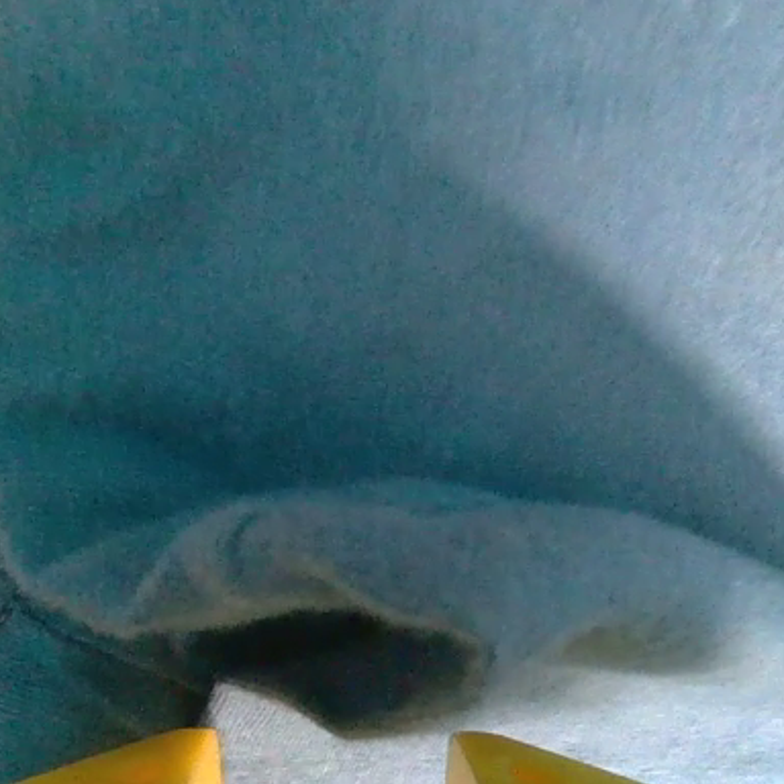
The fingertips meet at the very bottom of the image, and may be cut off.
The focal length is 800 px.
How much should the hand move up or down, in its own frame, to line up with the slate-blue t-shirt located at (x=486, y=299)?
up by 49 mm
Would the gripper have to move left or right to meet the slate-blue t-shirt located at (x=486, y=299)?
right
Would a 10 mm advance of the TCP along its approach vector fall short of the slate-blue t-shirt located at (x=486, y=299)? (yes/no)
yes
